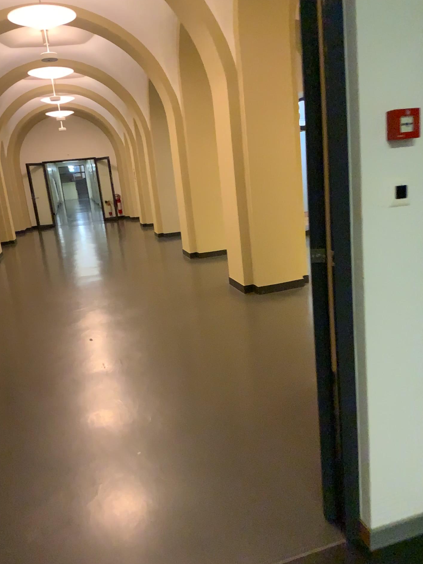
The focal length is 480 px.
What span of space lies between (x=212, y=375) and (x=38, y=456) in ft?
4.14

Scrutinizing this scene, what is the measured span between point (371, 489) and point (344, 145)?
1200 mm

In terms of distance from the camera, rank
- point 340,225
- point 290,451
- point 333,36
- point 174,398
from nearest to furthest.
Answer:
point 333,36 → point 340,225 → point 290,451 → point 174,398

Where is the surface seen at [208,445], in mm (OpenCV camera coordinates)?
(-18, 867, 2539)

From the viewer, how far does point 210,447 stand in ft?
8.26

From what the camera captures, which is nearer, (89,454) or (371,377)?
(371,377)

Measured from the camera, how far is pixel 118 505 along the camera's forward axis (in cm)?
213

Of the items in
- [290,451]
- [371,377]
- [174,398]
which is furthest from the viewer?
[174,398]

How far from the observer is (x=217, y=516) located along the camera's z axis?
2.01 meters

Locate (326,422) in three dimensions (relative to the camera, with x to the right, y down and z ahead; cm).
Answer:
(44, 53, 181)

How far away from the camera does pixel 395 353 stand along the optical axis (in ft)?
5.19

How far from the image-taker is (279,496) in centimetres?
209

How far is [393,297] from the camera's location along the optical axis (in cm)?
154

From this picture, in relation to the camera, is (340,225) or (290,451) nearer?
(340,225)

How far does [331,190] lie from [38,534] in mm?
1821

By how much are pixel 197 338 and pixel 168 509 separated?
216 centimetres

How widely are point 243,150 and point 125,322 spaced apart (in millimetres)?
2148

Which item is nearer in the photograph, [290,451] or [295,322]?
[290,451]

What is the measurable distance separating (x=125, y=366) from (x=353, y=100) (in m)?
2.78

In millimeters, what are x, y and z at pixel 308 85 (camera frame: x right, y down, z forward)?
(310, -628, 1510)

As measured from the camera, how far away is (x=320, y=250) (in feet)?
5.49

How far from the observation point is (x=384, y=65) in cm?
141

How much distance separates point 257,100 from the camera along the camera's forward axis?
15.9ft
